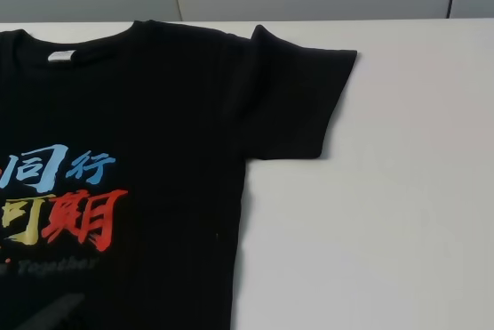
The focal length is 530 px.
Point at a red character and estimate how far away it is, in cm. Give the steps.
Position in the image: (98, 214)
Endpoints: (52, 210), (112, 220)
Apparent span = √((112 − 52)² + (220 − 210)²) = 61 px
True span ≈ 5.7 cm
Distance from the camera = focal length × true span / apparent span = 530 × 5.7 / 61 = 49.5 cm
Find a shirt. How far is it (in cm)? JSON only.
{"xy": [133, 130], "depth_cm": 54.4}
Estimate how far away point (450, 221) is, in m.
0.445
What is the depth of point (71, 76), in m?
0.608
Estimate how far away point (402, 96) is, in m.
0.554
